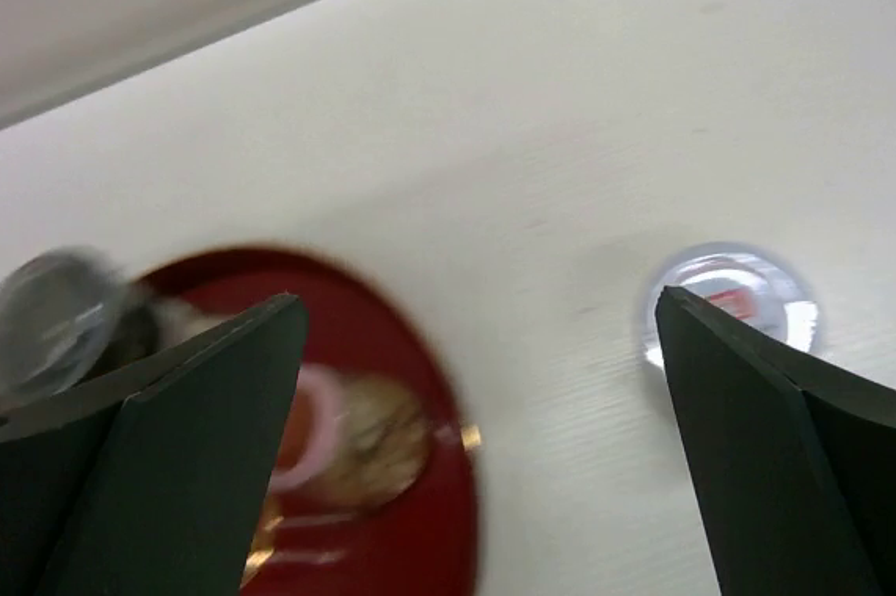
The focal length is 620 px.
L/R offset to the red dish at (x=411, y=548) from the tips? Answer in millimetres. Leave out the unit. Count right as positive. -> -37
